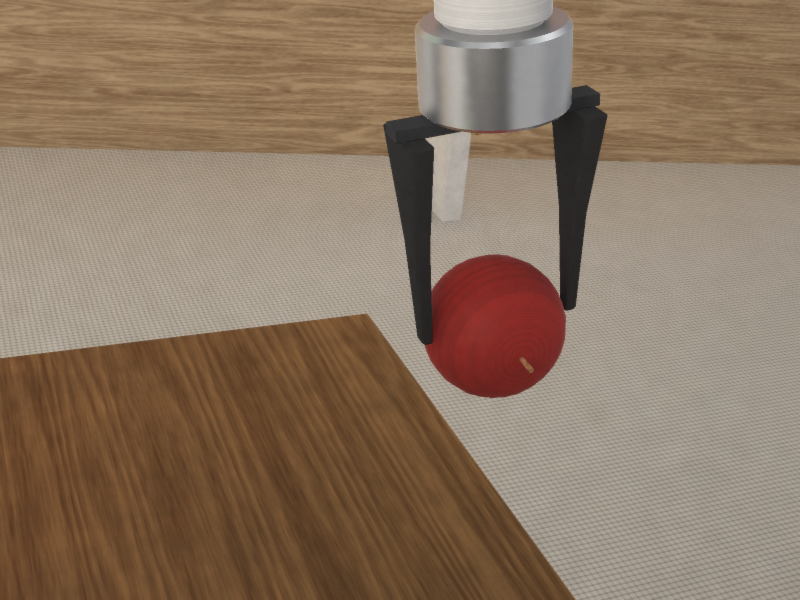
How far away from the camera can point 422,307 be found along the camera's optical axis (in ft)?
1.62

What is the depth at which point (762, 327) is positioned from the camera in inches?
109.11

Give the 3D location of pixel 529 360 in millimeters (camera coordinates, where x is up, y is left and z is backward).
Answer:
(-28, -59, -502)

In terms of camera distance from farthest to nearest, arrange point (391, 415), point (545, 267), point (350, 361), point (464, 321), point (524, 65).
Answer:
point (545, 267) → point (350, 361) → point (391, 415) → point (464, 321) → point (524, 65)

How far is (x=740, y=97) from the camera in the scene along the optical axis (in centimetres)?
370.0

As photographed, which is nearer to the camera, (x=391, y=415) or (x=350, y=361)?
(x=391, y=415)

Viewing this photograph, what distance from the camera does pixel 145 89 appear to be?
11.077 feet

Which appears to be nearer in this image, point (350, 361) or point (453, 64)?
point (453, 64)

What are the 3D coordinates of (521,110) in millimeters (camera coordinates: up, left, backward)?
(75, -48, -434)

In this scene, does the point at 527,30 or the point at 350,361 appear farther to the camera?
the point at 350,361

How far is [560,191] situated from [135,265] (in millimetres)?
2396

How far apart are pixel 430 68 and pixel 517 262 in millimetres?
114

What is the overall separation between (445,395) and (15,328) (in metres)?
0.98

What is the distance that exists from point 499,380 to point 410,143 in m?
0.12

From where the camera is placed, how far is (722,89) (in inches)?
144.71

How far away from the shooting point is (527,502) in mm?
2072

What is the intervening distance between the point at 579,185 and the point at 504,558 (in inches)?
16.98

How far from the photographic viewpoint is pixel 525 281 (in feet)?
1.65

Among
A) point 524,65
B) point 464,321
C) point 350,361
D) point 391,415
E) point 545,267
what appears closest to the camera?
point 524,65

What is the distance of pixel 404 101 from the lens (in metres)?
3.52

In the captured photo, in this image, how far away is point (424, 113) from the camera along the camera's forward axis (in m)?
0.45

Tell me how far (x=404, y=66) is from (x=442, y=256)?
79.9 centimetres

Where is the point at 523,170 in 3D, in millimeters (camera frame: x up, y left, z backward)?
(425, -405, -3593)
